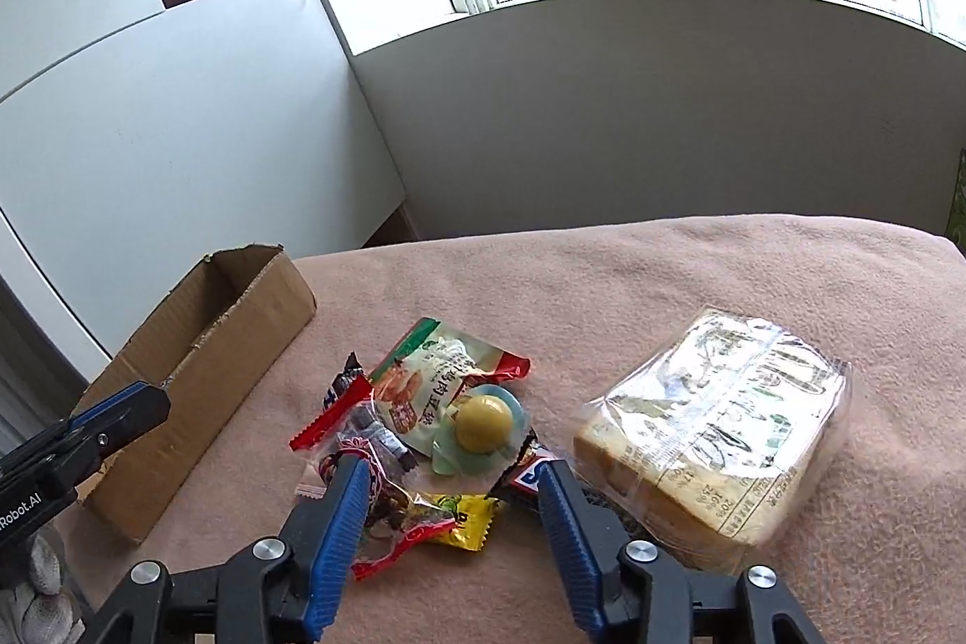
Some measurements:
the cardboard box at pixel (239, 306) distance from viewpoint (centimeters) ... 28.2
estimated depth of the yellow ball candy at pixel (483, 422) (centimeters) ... 19.9
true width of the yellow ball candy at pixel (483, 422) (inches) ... 1.1
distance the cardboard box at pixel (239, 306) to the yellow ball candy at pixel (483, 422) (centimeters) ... 19.8
